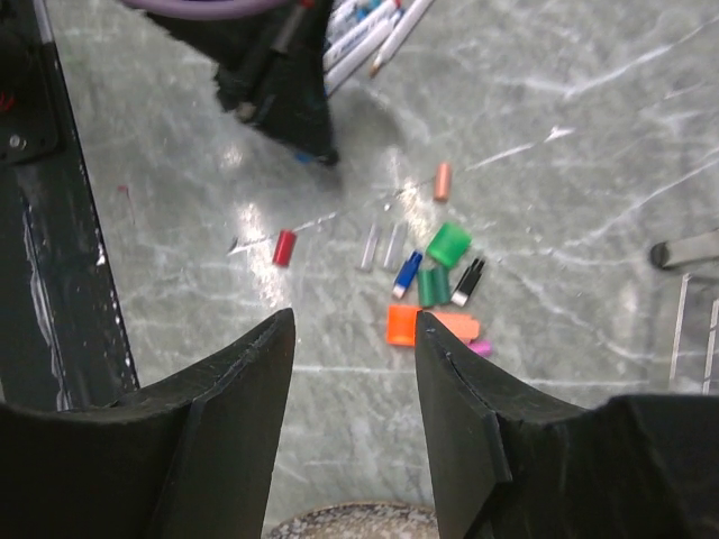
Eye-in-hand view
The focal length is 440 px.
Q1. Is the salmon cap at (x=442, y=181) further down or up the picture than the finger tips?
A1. up

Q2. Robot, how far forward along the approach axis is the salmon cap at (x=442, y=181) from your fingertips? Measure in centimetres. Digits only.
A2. 21.4

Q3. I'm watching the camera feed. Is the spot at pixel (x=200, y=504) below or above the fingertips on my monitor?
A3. below

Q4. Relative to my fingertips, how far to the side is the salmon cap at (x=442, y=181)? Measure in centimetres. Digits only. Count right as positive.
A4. 6.6

